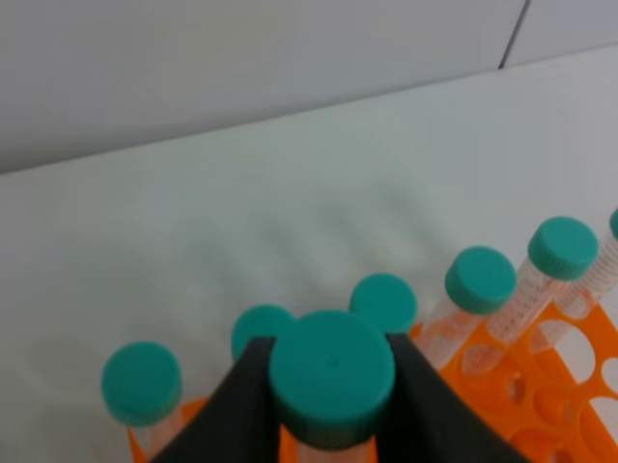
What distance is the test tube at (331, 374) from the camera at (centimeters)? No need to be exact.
around 9 centimeters
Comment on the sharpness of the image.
The image is somewhat soft, with the dark gripper fingers in the foreground looking blurry.
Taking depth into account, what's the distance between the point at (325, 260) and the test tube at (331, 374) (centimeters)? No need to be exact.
around 24 centimeters
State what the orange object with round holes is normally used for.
It is normally used to hold tubes upright in separate slots.
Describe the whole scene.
A dark gripper at the bottom of the view is at a clear tube with a teal cap. More teal-capped tubes stand around it in an orange rack with round holes. The rack sits on a plain pale surface with a light grey background behind it.
